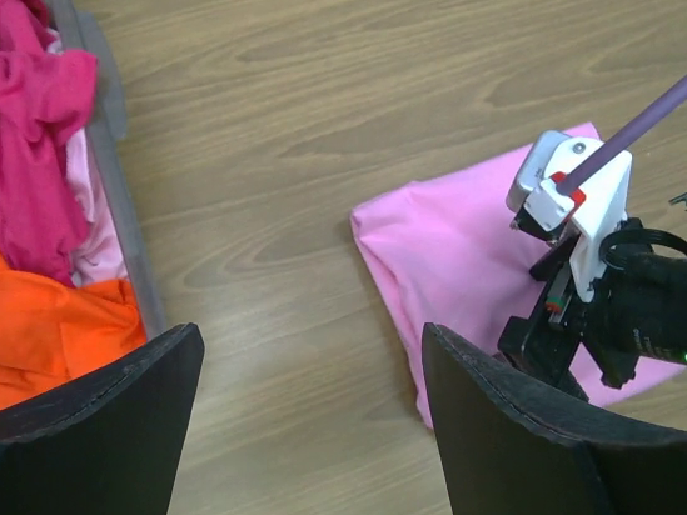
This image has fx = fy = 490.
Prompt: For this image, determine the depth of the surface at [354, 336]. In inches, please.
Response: 15.1 in

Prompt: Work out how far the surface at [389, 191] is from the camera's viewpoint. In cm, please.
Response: 41.1 cm

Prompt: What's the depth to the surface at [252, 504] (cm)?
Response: 34.8 cm

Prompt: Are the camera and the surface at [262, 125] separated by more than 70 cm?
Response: no

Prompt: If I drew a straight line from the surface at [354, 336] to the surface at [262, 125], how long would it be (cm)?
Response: 18.9 cm

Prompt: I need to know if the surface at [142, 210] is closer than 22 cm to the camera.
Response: no

